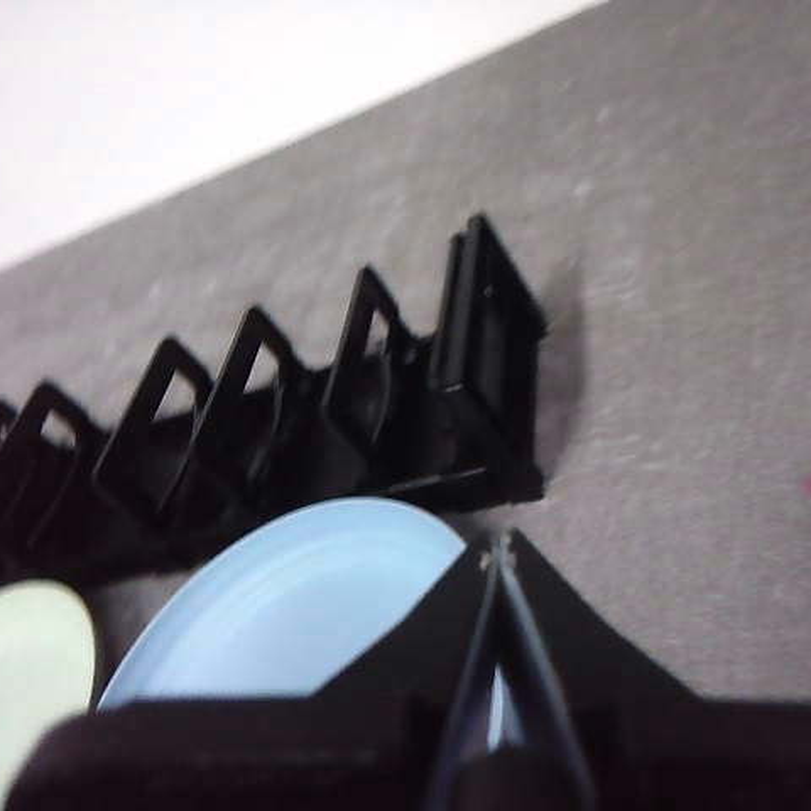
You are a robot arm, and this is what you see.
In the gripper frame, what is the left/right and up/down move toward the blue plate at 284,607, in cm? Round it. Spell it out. left ten centimetres, down fifteen centimetres
